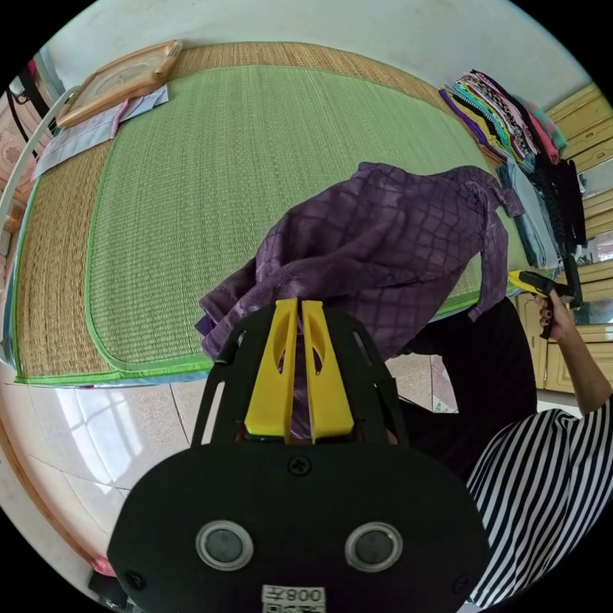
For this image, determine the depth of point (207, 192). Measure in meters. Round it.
Approximately 0.29 m.

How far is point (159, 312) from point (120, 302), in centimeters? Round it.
I'd say 8 cm.

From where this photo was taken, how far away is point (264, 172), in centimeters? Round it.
Roughly 32 cm from the viewpoint.

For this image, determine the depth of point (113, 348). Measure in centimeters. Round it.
About 23 cm from the camera.

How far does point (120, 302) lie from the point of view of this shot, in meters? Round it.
The camera is 0.24 m from point (120, 302).

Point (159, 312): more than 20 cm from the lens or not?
Yes

